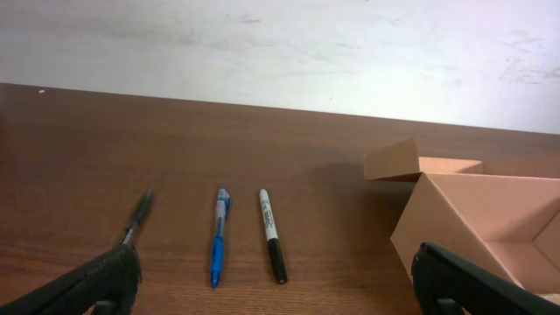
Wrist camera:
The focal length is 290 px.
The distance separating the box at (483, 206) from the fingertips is 31.9 cm.
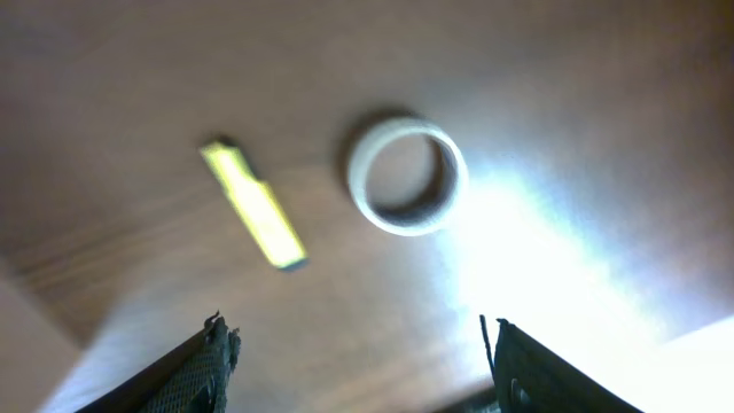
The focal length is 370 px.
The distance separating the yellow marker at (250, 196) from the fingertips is 22.0 cm.
